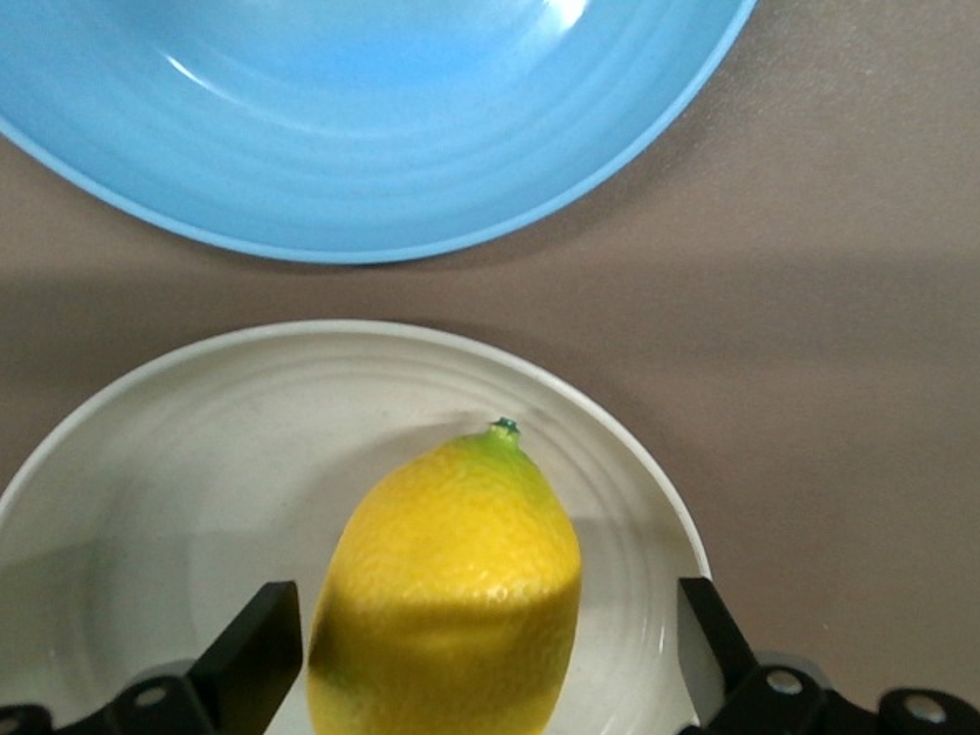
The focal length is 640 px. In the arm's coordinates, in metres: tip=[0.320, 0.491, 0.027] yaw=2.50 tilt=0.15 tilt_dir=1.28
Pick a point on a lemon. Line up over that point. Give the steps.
Lemon: pixel (450, 611)
Where the gripper would land: (490, 588)
Error right in the image ≈ -0.008 m
Error up in the image ≈ 0.017 m, ignoring height (the point only appears below the landing spot because of the viewpoint)
Image right, in the arm's axes = (cos(yaw), sin(yaw)) = (cos(2.50), sin(2.50)) = (-0.801, 0.598)
Image up, in the arm's axes = (-sin(yaw), cos(yaw)) = (-0.598, -0.801)
Move = error right × image right + error up × image up = -0.008 × (-0.801, 0.598) + 0.017 × (-0.598, -0.801) = (-0.004, -0.018) m
New position = tip + move = (0.320, 0.491) + (-0.004, -0.018) = (0.316, 0.473) m
Length of the move = √((-0.004)² + (-0.018)²) = 0.018 m
Lined up before moving (within 0.02 m)? 0.018 < 0.02, so yes
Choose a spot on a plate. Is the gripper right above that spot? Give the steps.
Plate: pixel (197, 438)
Where the gripper would land: (490, 588)
Error right in the image ≈ -0.075 m
Error up in the image ≈ 0.037 m
Image right, in the arm's axes = (cos(yaw), sin(yaw)) = (cos(2.50), sin(2.50)) = (-0.801, 0.598)
Image up, in the arm's axes = (-sin(yaw), cos(yaw)) = (-0.598, -0.801)
Move = error right × image right + error up × image up = -0.075 × (-0.801, 0.598) + 0.037 × (-0.598, -0.801) = (0.038, -0.074) m
New position = tip + move = (0.320, 0.491) + (0.038, -0.074) = (0.358, 0.417) m
Length of the move = √(0.038² + (-0.074)²) = 0.083 m
Lined up (within 0.02 m)? 0.083 ≥ 0.02, so no
